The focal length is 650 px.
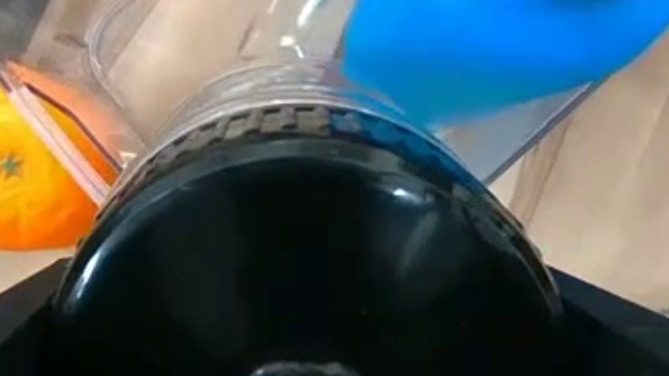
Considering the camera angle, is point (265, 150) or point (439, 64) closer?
point (265, 150)

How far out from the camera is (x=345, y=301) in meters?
0.075

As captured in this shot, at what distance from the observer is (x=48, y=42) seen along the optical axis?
0.270m

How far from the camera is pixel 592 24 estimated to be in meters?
0.152

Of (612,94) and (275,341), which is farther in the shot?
(612,94)

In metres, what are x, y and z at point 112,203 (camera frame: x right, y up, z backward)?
(-0.029, -0.002, -0.082)

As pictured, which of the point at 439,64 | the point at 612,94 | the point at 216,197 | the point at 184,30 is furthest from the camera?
the point at 612,94

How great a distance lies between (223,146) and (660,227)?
0.278m

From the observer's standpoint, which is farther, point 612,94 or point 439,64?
point 612,94

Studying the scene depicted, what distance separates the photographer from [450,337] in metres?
0.078

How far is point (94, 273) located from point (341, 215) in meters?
0.030

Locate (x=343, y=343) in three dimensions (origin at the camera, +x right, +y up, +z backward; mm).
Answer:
(1, -18, -76)

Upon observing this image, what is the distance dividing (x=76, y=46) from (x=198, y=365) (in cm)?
23.9

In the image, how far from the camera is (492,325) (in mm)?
79

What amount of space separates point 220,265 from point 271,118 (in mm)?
22

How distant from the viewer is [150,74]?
0.280 metres

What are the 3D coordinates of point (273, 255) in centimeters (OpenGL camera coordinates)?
(-0.7, -0.8, -7.4)

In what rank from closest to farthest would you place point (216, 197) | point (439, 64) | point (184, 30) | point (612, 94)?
point (216, 197)
point (439, 64)
point (184, 30)
point (612, 94)

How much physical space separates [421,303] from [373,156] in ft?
0.058

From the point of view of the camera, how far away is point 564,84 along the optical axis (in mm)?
167

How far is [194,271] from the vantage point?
7.3cm

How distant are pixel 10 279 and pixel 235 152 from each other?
24.3 centimetres

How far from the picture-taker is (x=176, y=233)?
73 millimetres
